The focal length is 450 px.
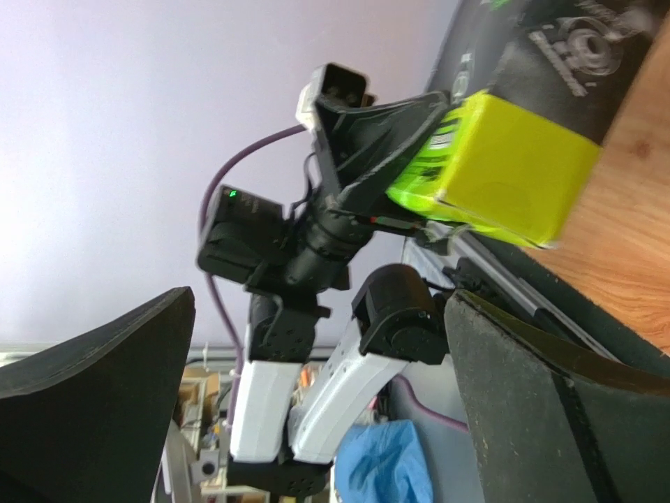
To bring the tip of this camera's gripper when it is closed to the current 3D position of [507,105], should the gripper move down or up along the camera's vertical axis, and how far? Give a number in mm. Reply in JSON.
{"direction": "up", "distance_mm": 72}

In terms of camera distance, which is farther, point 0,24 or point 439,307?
point 0,24

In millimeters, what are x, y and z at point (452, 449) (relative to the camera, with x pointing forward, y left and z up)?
(571, -148, -250)

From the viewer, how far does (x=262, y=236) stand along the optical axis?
0.341 metres

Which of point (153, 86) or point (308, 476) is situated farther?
point (153, 86)

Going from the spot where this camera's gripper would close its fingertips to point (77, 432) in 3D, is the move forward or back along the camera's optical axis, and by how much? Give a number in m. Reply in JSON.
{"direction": "back", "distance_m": 0.069}

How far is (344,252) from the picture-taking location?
1.127 ft

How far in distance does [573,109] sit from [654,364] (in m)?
0.215

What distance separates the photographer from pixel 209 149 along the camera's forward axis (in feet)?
2.178

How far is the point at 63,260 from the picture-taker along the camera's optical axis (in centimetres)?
69.4

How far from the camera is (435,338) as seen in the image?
16.18 inches

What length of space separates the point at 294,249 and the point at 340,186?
10.1 cm

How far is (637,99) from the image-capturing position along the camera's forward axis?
314 millimetres

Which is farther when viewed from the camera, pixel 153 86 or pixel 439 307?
pixel 153 86

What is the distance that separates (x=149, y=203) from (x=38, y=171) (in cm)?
16.0

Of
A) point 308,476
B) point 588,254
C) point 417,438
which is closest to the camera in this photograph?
point 588,254

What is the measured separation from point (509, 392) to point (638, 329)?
26.7 cm

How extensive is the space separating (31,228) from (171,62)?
1.093 ft

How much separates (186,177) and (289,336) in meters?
0.390

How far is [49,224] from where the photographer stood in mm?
667

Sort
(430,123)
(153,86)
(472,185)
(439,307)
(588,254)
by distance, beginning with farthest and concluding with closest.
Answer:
(153,86)
(439,307)
(588,254)
(430,123)
(472,185)

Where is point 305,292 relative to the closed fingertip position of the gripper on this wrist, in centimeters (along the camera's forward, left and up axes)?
(22.8, 1.9, -1.8)

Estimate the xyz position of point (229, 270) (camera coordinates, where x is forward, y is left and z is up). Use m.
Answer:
(0.361, 0.085, -0.016)

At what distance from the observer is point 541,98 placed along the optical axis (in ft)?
0.566

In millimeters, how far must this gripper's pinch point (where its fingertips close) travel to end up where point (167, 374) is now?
51

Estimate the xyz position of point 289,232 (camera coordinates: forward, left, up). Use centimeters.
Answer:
(35.3, 3.6, 1.5)

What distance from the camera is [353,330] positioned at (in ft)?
1.495
